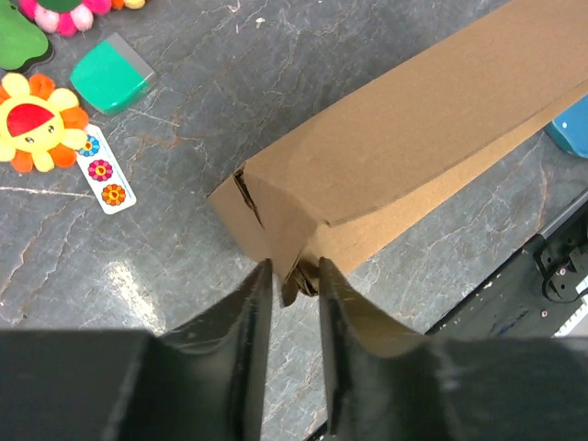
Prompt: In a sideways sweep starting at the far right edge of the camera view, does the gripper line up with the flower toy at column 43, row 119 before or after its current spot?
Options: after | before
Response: after

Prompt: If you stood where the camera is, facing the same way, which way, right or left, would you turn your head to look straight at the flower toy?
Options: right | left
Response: left

